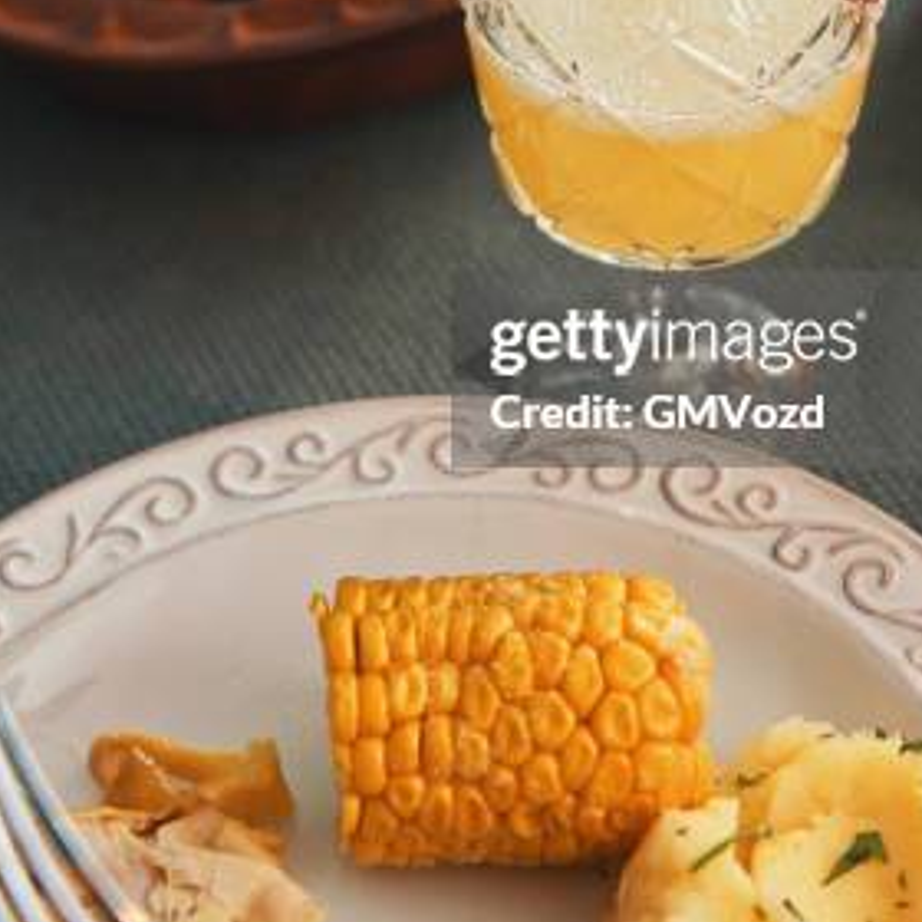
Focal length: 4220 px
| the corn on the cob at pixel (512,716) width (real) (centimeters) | 4.7 |
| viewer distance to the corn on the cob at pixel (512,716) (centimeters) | 68.2 |
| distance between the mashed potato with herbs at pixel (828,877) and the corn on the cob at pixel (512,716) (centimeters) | 5.9 |
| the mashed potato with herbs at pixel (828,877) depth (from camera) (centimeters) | 65.9 |
